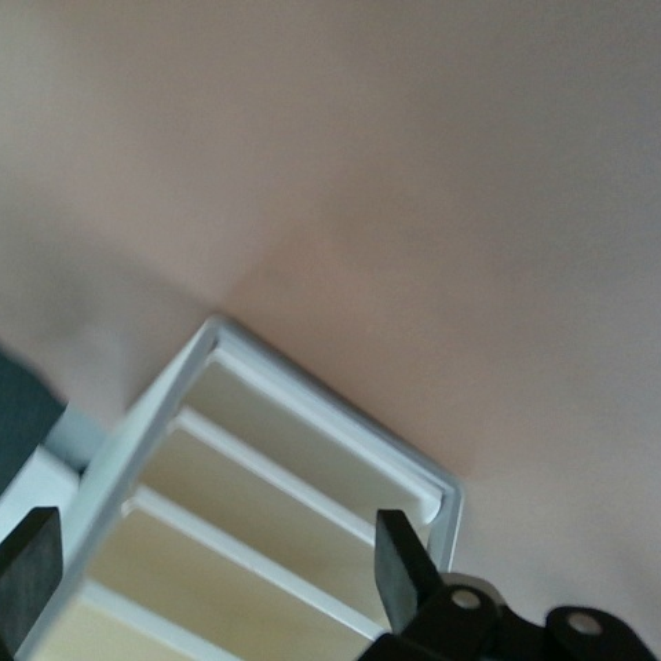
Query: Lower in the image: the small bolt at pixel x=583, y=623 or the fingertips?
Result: The small bolt at pixel x=583, y=623.
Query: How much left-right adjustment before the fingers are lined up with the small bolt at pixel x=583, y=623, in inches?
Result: Right: 2.8in.
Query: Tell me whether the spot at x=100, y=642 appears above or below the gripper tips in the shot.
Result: Below.
